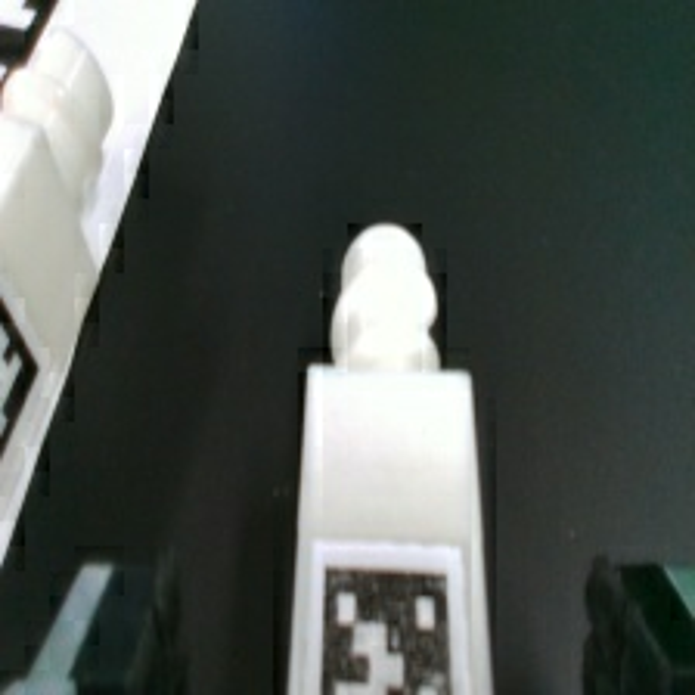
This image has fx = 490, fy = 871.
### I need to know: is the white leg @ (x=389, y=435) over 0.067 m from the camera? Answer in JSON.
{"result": true}

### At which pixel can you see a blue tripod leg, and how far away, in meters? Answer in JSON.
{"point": null, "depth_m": null}

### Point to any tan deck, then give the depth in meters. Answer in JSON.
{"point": null, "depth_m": null}

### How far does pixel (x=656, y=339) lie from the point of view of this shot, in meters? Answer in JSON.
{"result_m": 0.132}

